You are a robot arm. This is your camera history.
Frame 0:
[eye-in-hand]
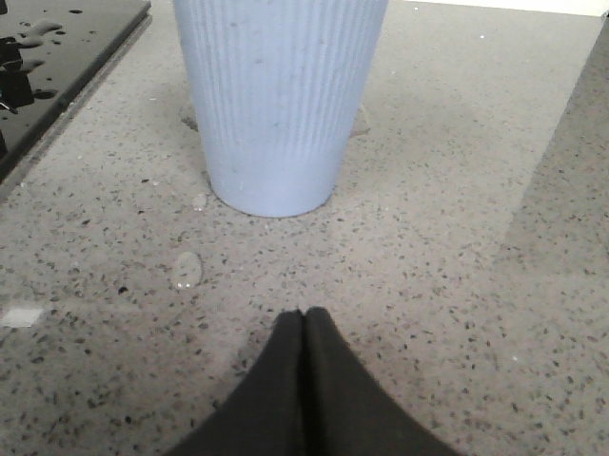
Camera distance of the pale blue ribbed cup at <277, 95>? As far as I can tell, the pale blue ribbed cup at <277, 95> is 157 mm from the camera.
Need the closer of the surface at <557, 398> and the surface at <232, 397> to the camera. Measured from the camera, the closer of the surface at <557, 398> and the surface at <232, 397> is the surface at <232, 397>.
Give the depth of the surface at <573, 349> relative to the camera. The camera's distance to the surface at <573, 349> comes out to 170 mm.
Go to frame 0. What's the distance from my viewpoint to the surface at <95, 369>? The camera sees the surface at <95, 369> at a depth of 145 mm.
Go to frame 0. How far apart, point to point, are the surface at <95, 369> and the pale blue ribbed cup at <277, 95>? The distance of the surface at <95, 369> from the pale blue ribbed cup at <277, 95> is about 104 mm.
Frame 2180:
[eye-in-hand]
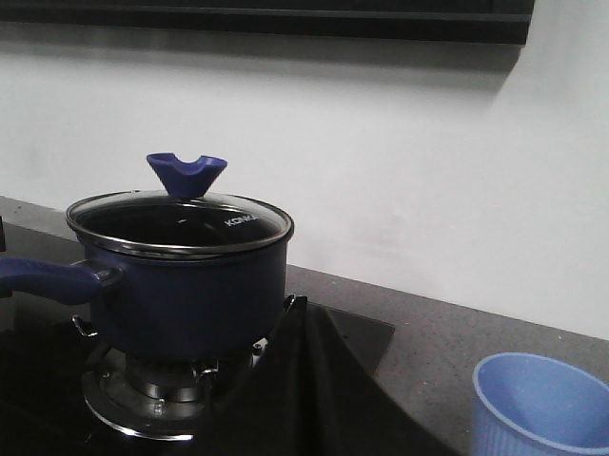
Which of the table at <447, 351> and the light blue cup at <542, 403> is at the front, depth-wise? The nearer to the camera, of the table at <447, 351> and the light blue cup at <542, 403>, is the light blue cup.
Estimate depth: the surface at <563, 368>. The surface at <563, 368> lies at roughly 294 mm from the camera.
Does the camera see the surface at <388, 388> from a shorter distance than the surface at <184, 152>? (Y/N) Y
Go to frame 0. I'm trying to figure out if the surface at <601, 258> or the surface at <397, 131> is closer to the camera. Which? Comparing the surface at <601, 258> with the surface at <397, 131>, the nearer to the camera is the surface at <601, 258>.
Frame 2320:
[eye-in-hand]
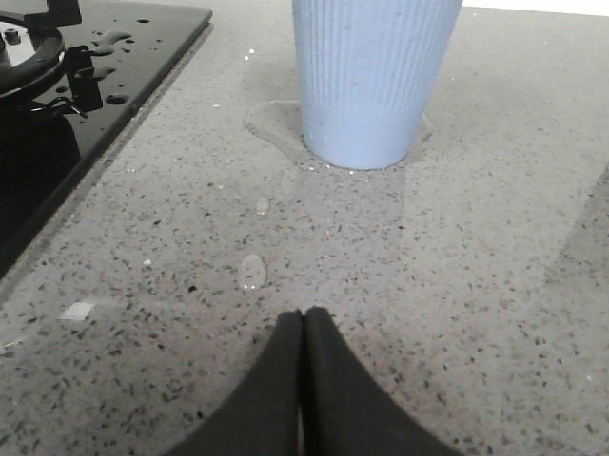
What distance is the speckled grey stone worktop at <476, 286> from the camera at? Looking through the camera, the speckled grey stone worktop at <476, 286> is about 186 mm away.
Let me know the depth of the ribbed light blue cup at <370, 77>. The estimated depth of the ribbed light blue cup at <370, 77> from the camera is 195 mm.
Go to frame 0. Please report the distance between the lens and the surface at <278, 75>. The distance between the lens and the surface at <278, 75> is 151 mm.
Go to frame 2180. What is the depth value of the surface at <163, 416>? The surface at <163, 416> appears at a camera distance of 364 mm.
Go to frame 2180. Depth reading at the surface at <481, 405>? In camera coordinates, the surface at <481, 405> has a depth of 271 mm.
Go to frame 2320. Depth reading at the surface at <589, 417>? The camera depth at the surface at <589, 417> is 147 mm.
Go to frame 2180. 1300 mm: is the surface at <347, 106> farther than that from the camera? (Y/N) N
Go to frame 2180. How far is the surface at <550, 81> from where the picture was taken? The picture puts the surface at <550, 81> at a depth of 480 mm.
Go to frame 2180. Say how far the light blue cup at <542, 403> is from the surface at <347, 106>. A string stretched from the light blue cup at <542, 403> to the surface at <347, 106> would measure 372 mm.
